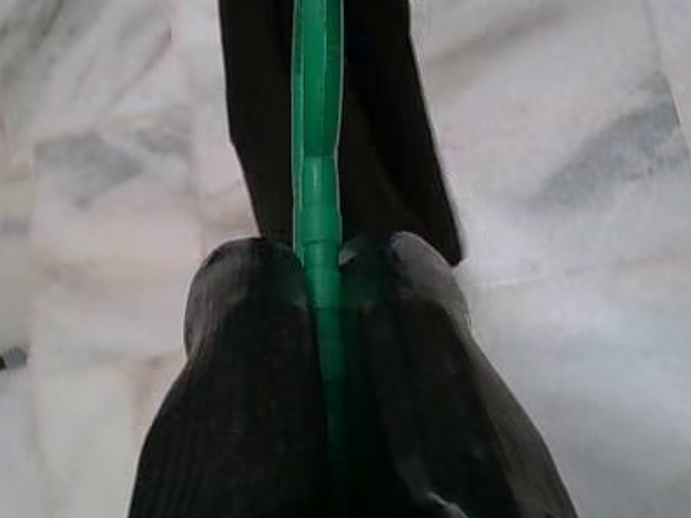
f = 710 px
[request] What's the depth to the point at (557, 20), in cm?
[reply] 88.9 cm or so.
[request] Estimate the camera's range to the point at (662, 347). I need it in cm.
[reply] Approximately 78.3 cm.
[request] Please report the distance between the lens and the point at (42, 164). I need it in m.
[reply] Maybe 0.971 m.
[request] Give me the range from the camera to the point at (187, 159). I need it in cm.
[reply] About 92.9 cm.
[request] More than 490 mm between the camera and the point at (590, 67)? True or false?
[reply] true
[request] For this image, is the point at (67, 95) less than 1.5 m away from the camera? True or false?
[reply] true
